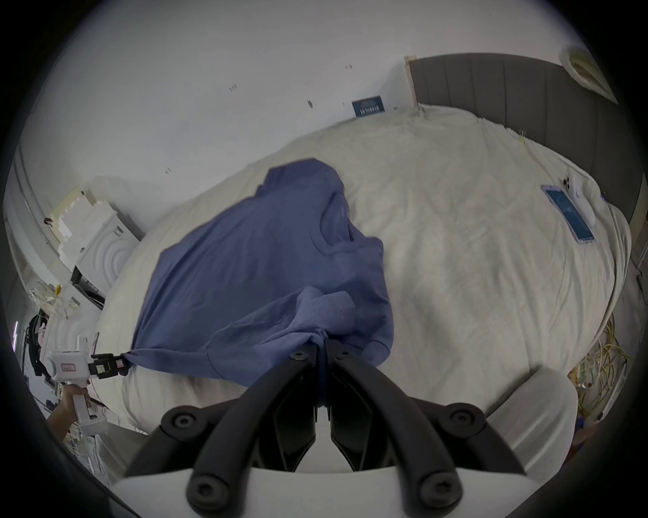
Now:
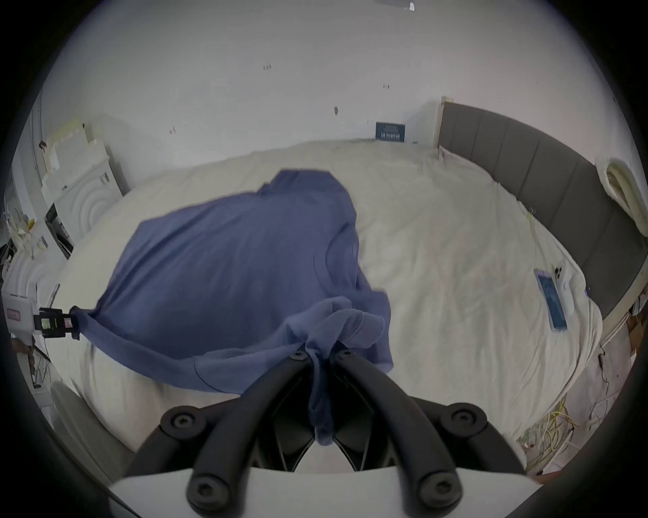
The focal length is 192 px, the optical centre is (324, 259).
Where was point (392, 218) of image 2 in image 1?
[377, 176]
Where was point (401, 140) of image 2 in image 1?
[381, 110]
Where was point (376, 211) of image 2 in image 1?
[361, 175]
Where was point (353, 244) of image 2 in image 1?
[341, 207]
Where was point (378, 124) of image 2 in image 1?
[354, 104]
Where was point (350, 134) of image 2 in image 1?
[331, 121]
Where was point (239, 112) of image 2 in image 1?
[222, 134]
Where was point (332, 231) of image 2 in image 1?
[323, 203]
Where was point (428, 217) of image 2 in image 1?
[413, 165]
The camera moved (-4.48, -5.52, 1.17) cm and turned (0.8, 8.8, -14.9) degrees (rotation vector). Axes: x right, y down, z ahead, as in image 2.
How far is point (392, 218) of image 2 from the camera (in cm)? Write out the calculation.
Match in image 1: (377, 176)
Lens distortion: too large to triangulate
Estimated depth ≈ 37.5 cm
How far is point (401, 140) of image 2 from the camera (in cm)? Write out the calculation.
Match in image 1: (381, 110)
Lens distortion: too large to triangulate
Estimated depth ≈ 92.9 cm
